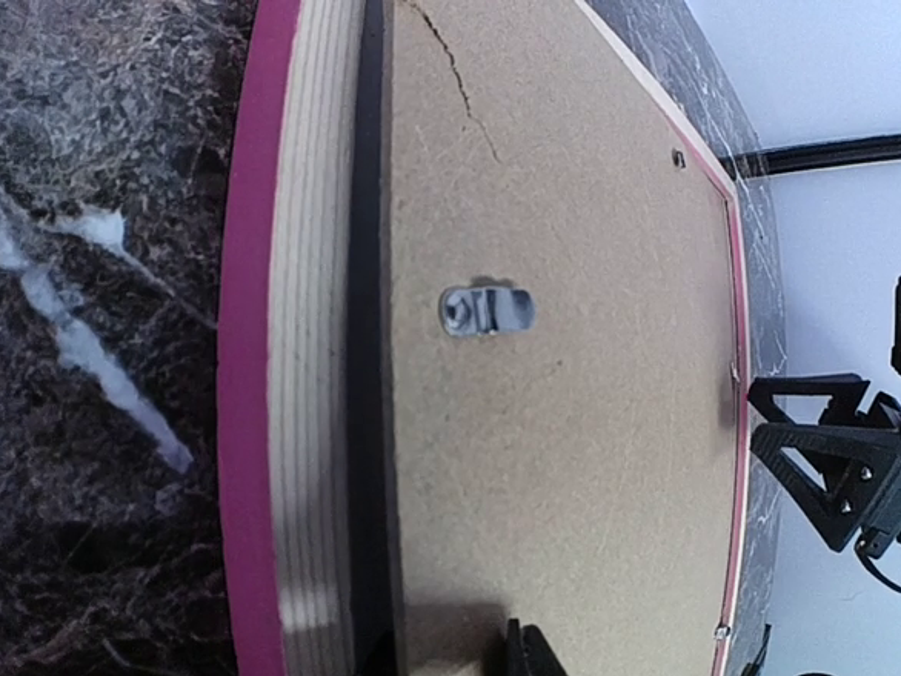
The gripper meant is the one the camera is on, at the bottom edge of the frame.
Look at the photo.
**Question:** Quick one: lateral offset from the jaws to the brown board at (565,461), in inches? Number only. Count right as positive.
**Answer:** +1.1

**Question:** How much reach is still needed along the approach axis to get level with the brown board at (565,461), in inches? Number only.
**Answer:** 1.9

